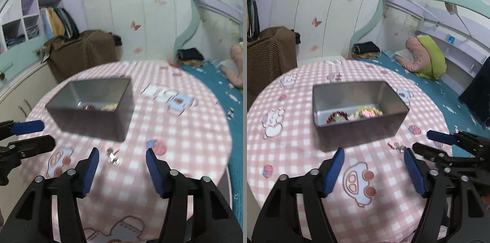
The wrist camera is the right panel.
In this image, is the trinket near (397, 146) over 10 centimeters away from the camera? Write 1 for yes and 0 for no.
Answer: 1
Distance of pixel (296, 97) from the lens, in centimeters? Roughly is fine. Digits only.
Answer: 24
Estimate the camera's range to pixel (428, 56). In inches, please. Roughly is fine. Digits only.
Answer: 43
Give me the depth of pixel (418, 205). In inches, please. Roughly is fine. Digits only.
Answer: 5
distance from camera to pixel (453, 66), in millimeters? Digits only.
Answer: 1184
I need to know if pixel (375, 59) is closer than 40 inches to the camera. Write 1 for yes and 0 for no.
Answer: 0
